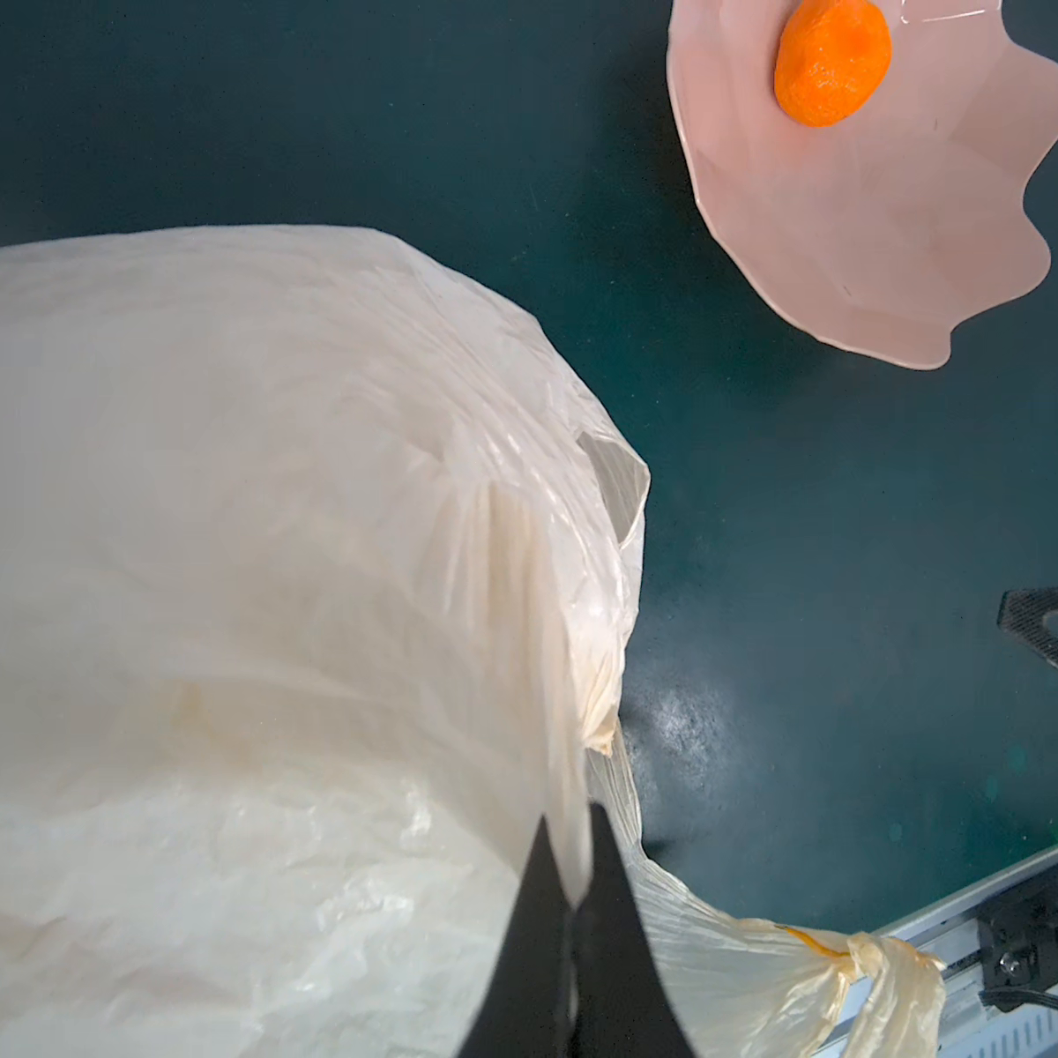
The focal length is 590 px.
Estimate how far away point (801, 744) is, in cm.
35.6
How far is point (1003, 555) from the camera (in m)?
0.399
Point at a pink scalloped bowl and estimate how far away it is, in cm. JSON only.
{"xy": [869, 222], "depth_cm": 34.2}
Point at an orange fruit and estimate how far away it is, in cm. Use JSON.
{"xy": [834, 46], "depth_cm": 29.5}
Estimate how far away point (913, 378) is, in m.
0.372
